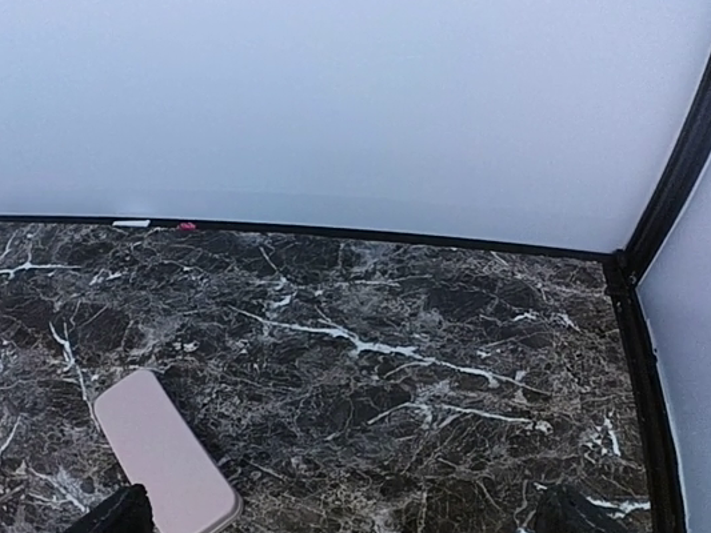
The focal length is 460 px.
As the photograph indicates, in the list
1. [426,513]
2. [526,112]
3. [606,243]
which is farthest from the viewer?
[606,243]

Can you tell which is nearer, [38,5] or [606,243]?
[38,5]

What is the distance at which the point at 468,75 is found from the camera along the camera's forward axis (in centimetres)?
40.6

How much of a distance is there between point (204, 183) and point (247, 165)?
67mm

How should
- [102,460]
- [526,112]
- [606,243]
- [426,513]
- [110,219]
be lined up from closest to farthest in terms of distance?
[426,513] < [102,460] < [526,112] < [606,243] < [110,219]

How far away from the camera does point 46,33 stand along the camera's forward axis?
1.286ft

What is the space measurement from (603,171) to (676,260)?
0.141 m

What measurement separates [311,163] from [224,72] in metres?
0.141

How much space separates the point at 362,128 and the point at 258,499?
368mm

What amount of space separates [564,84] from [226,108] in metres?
0.350

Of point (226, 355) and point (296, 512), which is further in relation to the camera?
point (226, 355)

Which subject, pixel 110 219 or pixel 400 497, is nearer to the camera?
pixel 400 497

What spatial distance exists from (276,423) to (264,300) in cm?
14.2

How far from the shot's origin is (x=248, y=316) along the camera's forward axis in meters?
0.461

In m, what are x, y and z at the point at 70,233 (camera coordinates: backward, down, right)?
(-0.559, -0.050, -0.402)

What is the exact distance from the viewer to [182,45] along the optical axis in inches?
16.08

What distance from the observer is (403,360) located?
0.426m

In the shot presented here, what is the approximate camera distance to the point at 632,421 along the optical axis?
0.369 m

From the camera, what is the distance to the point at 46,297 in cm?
47.9

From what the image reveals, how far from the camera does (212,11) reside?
1.245 feet

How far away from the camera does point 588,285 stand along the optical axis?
0.485 metres

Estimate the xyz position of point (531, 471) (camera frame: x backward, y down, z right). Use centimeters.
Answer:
(-34.5, 17.3, 15.2)

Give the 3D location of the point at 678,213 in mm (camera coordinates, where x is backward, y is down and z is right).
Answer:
(-449, -66, 382)
